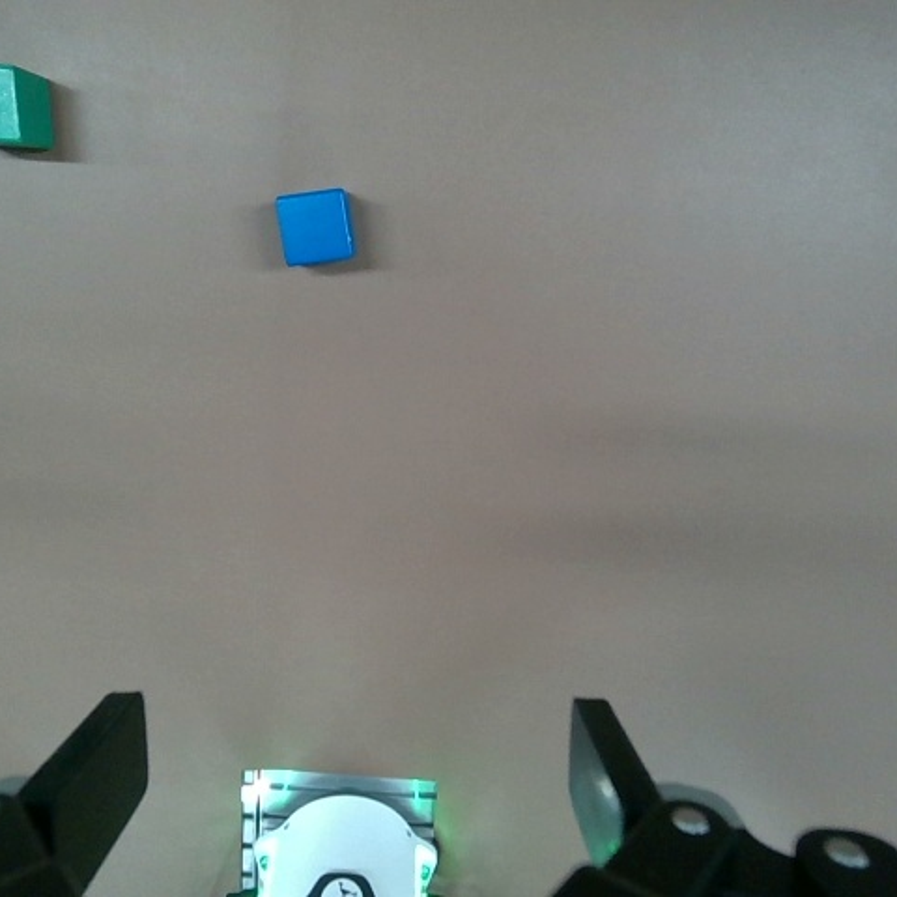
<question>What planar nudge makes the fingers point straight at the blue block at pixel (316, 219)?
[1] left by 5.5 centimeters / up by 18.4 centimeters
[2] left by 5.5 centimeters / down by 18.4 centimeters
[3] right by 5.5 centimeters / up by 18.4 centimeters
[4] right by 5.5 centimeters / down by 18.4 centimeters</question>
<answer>[1] left by 5.5 centimeters / up by 18.4 centimeters</answer>
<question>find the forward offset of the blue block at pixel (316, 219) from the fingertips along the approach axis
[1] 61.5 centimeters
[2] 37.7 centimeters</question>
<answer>[2] 37.7 centimeters</answer>
